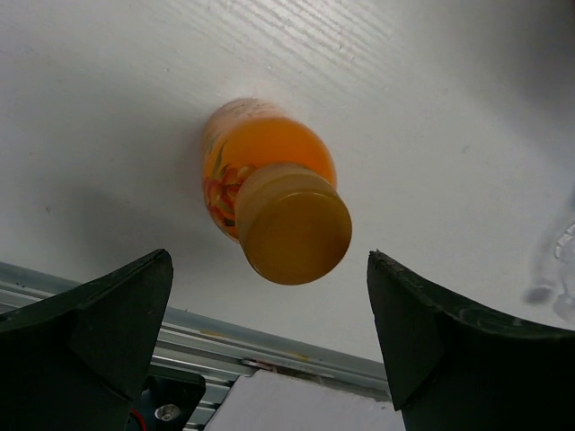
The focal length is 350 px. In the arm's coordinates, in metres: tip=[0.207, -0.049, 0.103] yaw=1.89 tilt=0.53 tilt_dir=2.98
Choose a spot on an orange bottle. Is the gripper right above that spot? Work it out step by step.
Orange bottle: at (268, 175)
Where the gripper would land: (268, 258)
Gap right in the image ≈ -0.002 m
Gap up in the image ≈ 0.040 m
Image right, in the arm's axes = (cos(yaw), sin(yaw)) = (cos(1.89), sin(1.89)) = (-0.314, 0.949)
Image up, in the arm's axes = (-sin(yaw), cos(yaw)) = (-0.949, -0.314)
Move = gap right · image right + gap up · image up = -0.002 · (-0.314, 0.949) + 0.040 · (-0.949, -0.314) = (-0.037, -0.014) m
Goal = tip + move = (0.207, -0.049) + (-0.037, -0.014) = (0.170, -0.063) m
Length of the move = √((-0.037)² + (-0.014)²) = 0.040 m
Lined up (within 0.02 m)? 0.040 ≥ 0.02, so no
